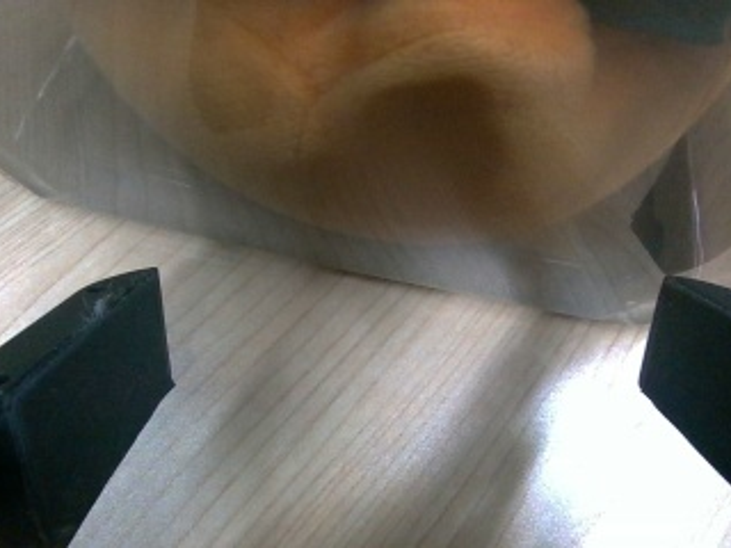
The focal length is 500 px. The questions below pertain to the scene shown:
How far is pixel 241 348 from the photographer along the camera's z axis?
12.1cm

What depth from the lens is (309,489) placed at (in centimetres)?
11.0

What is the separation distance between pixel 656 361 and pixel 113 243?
0.127m

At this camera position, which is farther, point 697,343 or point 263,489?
point 263,489

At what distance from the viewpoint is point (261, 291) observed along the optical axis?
0.127m

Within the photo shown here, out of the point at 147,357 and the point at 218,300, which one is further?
the point at 218,300

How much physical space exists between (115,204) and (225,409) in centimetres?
5.9

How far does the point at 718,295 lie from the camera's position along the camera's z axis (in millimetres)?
77

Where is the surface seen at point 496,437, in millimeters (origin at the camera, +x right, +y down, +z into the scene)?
(31, 39, 118)

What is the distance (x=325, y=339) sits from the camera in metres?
0.124

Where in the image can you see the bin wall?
[12, 126]

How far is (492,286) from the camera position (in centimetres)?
12.7

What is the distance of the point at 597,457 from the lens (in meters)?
0.117

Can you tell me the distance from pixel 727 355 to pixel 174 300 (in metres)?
0.114

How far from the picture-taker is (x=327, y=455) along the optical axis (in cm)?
11.3

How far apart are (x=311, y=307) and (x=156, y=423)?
0.148ft

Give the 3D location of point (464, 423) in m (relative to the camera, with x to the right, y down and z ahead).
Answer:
(0.024, 0.036, 0.118)
